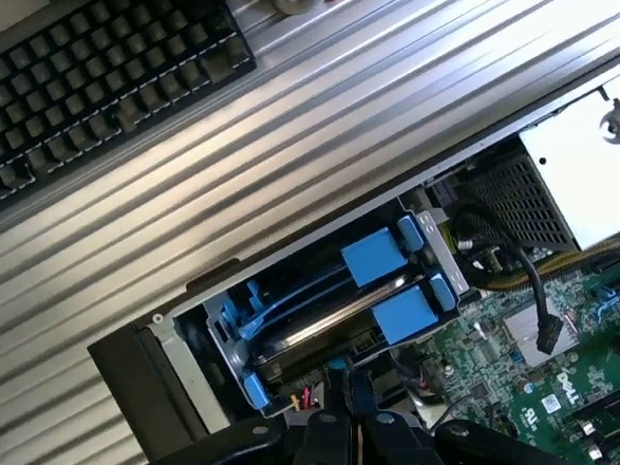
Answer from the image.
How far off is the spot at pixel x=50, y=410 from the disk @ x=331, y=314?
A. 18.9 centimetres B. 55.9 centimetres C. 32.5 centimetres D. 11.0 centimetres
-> C
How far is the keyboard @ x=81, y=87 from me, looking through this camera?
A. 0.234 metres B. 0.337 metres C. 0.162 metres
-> B
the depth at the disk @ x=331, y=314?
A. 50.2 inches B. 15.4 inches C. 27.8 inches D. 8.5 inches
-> D
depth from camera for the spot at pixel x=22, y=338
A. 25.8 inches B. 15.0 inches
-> B
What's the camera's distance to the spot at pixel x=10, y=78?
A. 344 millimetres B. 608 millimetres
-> A
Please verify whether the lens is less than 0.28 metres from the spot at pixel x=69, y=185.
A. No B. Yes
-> A
